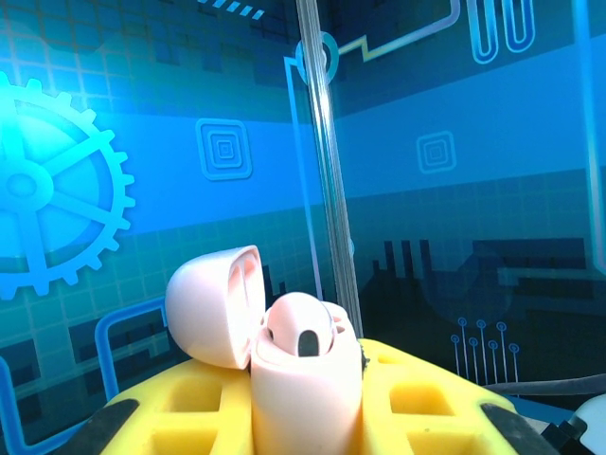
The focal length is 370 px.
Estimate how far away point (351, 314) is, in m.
0.908
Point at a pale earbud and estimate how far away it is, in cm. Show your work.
Location: (301, 329)
Opposite edges: (292, 355), (309, 296)
Span in the image = √((309 - 292)² + (355 - 296)²) = 61 px
True span ≈ 1.2 cm
Depth = focal length · true span / span in the image = 370 · 1.2 / 61 = 7.3 cm
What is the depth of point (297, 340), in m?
0.071
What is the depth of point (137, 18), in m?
0.598
